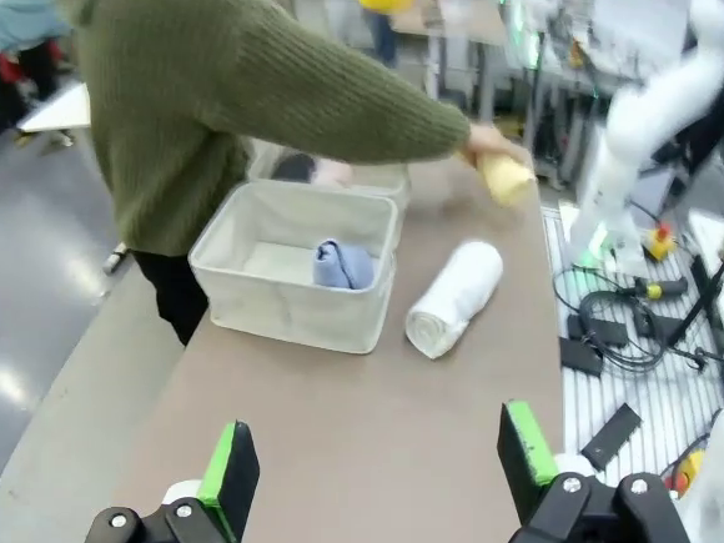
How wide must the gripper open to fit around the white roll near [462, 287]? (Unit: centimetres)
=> 8.5 cm
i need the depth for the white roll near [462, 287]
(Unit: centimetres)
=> 66.9 cm
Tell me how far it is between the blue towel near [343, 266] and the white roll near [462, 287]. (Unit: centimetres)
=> 19.7 cm
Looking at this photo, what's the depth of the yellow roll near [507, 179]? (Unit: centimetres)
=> 80.5 cm
